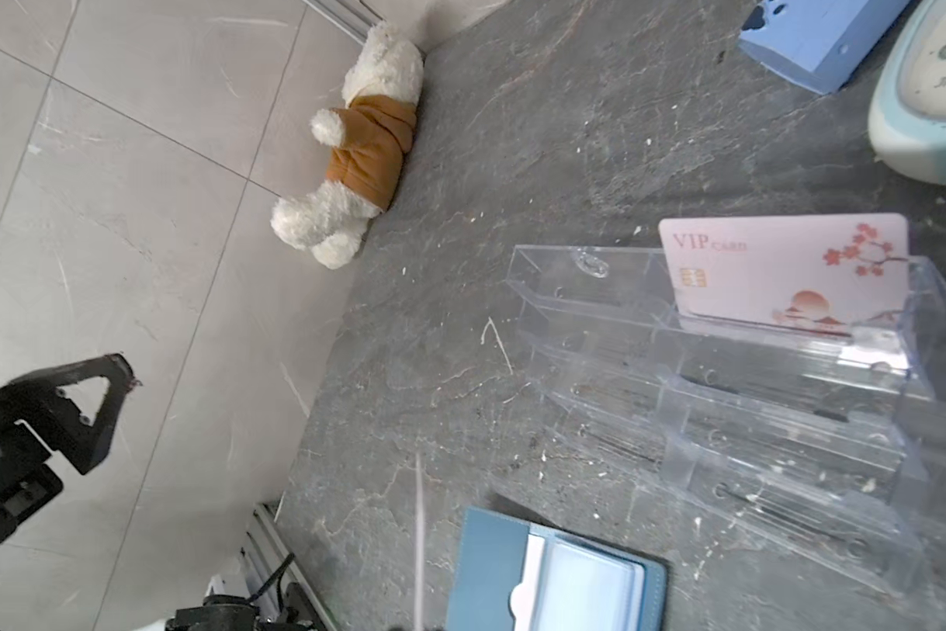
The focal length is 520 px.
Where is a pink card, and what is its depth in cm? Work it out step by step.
Position in the image: (803, 272)
Endpoints: (783, 216), (786, 326)
Apparent span = sqrt((786 - 783)^2 + (326 - 216)^2) = 110 px
Actual span ≈ 4.4 cm
Distance from the camera = focal length * actual span / apparent span = 520 * 4.4 / 110 = 20.8 cm
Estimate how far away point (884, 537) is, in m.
0.23
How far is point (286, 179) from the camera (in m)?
0.80
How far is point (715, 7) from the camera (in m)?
0.38
